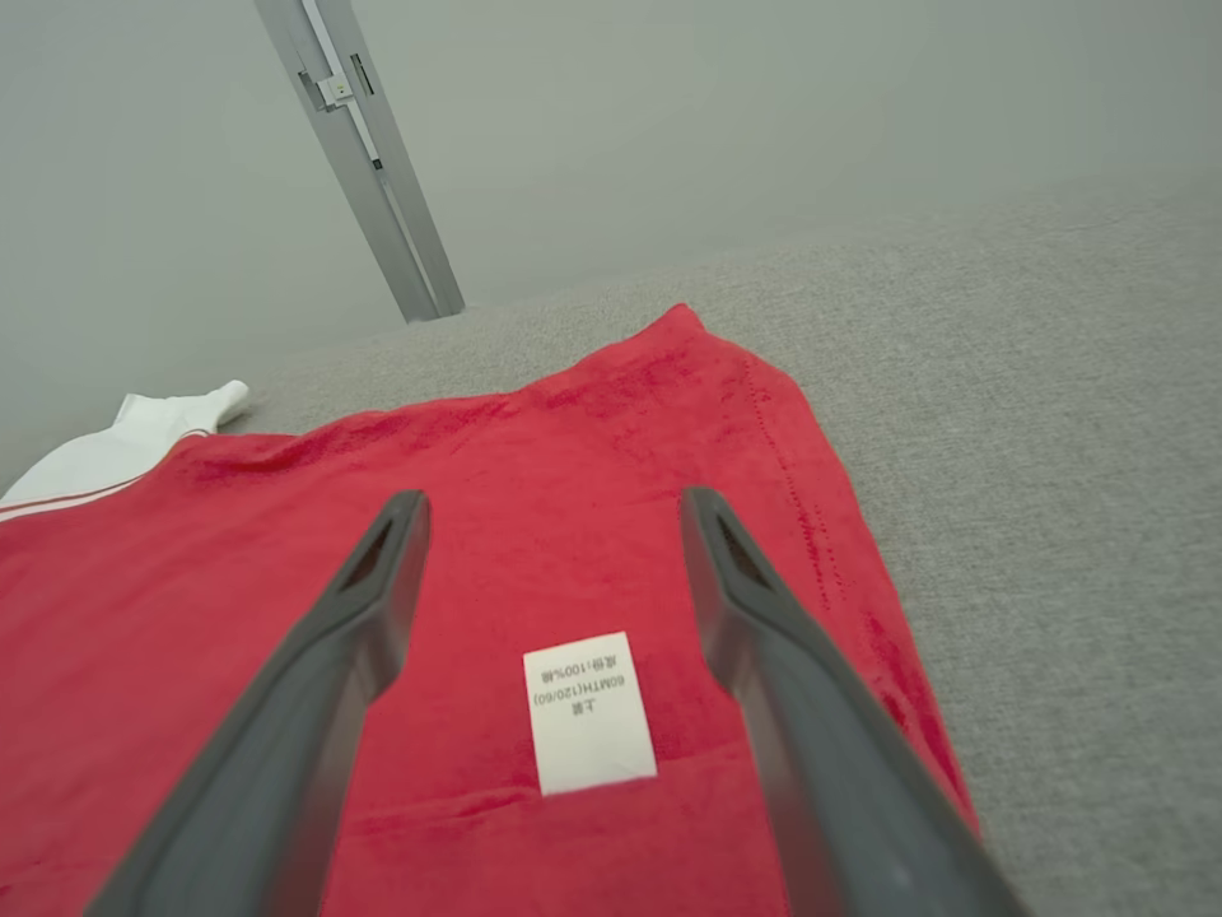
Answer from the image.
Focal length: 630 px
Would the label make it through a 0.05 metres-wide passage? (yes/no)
yes
